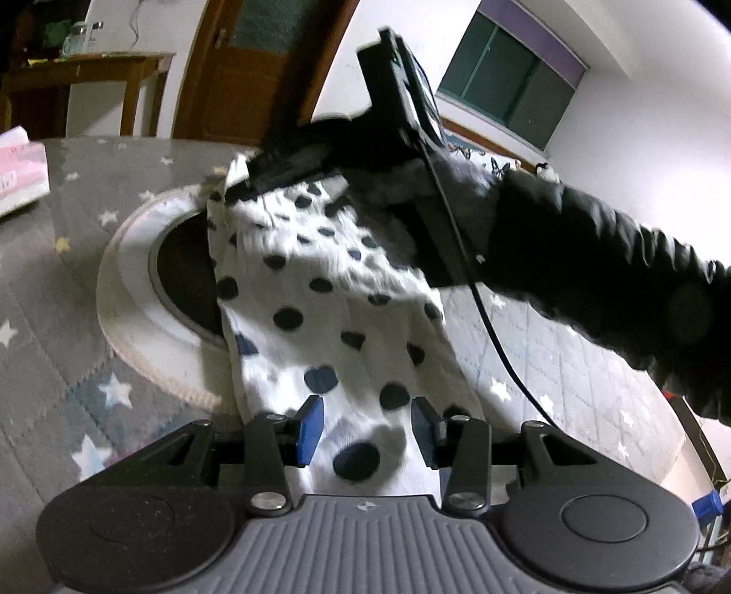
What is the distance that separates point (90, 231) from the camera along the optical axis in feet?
0.728

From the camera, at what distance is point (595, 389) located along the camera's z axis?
34.8 centimetres

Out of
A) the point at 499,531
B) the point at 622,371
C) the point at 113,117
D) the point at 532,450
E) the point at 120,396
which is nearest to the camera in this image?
the point at 499,531

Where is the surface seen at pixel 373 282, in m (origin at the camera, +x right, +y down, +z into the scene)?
(0.004, -0.035, 0.297)

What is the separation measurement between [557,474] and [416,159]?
0.193 m

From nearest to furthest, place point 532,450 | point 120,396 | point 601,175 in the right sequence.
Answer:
point 532,450, point 120,396, point 601,175

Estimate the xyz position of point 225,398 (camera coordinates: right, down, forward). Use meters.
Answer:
(-0.081, 0.043, 0.177)

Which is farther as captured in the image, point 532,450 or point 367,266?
point 367,266

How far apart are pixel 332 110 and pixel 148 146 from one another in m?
1.847

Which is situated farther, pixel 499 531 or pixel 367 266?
pixel 367 266

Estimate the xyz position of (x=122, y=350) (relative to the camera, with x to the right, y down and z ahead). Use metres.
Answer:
(-0.149, 0.017, 0.166)

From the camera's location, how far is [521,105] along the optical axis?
2.765 meters

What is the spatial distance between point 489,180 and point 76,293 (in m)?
0.302

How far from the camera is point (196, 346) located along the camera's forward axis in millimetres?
196

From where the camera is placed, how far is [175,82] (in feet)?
4.484

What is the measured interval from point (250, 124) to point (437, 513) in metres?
2.440

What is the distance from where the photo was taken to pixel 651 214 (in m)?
2.165

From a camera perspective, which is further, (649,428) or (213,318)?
(649,428)

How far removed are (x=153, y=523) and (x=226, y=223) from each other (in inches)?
11.80

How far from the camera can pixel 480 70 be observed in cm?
243.3

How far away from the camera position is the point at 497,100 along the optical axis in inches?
106.88

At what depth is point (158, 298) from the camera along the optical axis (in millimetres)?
210

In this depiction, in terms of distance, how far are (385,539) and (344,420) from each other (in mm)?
141
